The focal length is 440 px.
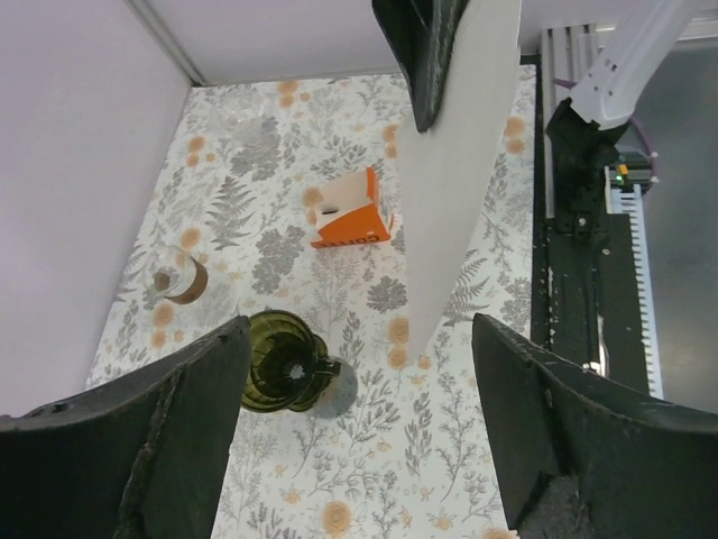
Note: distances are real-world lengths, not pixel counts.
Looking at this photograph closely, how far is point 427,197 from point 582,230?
0.523 meters

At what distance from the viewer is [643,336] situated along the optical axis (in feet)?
1.841

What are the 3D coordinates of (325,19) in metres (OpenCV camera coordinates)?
(-0.074, -0.468, 0.814)

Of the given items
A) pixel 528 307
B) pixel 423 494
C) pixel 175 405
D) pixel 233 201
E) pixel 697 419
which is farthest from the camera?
pixel 233 201

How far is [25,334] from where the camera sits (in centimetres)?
64.3

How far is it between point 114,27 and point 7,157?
1.077ft

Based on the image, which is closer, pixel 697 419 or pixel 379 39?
pixel 697 419

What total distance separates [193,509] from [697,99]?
0.852 metres

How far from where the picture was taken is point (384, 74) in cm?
84.1

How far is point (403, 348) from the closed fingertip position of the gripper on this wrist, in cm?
49.7

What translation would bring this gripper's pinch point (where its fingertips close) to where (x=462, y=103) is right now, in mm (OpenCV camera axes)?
(37, -80, 9)

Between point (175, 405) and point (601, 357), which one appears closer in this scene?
point (175, 405)

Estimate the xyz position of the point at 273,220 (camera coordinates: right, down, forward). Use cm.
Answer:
(-16.2, -8.8, 77.1)

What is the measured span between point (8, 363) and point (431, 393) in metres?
0.603

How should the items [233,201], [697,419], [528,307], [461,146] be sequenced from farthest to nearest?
[233,201] > [528,307] > [461,146] > [697,419]

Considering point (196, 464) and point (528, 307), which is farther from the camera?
point (528, 307)

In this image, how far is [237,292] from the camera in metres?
0.733

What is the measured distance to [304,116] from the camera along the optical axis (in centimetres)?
84.7

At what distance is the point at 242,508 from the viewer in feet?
1.973

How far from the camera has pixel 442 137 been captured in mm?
171

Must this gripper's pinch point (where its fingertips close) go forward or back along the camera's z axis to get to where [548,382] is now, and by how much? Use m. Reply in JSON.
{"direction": "back", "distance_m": 0.059}

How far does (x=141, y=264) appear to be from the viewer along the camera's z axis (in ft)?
2.633

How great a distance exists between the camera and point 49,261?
0.677m

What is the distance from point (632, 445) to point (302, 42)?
0.950 m

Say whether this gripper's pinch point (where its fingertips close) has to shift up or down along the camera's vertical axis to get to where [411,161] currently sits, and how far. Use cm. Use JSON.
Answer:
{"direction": "up", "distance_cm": 6.9}

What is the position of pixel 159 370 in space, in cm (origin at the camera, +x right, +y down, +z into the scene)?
(-4.6, 2.2, 9.7)

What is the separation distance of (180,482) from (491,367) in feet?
0.280
